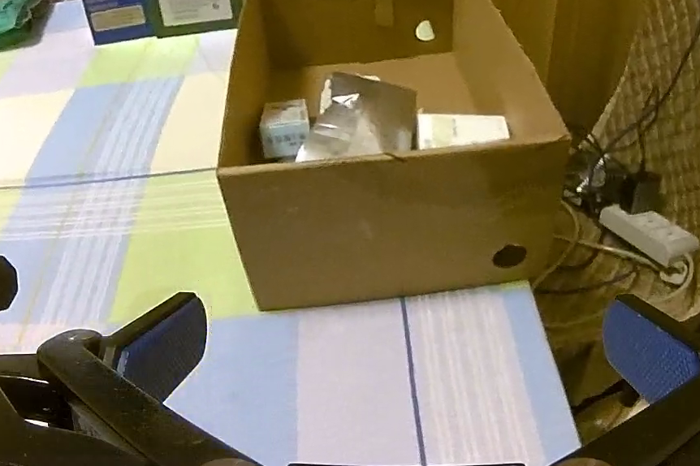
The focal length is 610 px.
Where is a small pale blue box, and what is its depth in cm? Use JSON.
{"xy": [286, 130], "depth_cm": 46.0}
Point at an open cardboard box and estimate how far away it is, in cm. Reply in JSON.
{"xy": [391, 217], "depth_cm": 37.4}
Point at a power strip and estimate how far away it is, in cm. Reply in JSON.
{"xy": [647, 230], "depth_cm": 84.5}
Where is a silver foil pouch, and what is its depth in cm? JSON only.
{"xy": [359, 116], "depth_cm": 45.9}
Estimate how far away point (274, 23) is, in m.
0.629
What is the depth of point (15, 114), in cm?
62.6
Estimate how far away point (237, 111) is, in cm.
42.8
